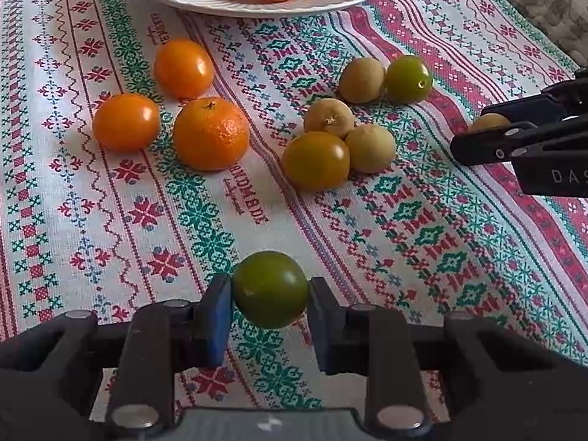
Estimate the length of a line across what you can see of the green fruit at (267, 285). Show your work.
True size ≈ 2.6 cm
Opposite edges: (249, 256), (291, 323)
Apparent size = √((291 - 249)² + (323 - 256)²) = 79 px
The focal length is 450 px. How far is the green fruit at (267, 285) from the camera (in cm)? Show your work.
Depth = focal length · true size / apparent size = 450 · 2.6 / 79 = 14.8 cm
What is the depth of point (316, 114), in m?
0.223
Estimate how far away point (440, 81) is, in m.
0.275
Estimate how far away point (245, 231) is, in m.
0.205
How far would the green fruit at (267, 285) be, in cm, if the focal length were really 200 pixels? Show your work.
Depth = focal length · true size / apparent size = 200 · 2.6 / 79 = 6.6 cm
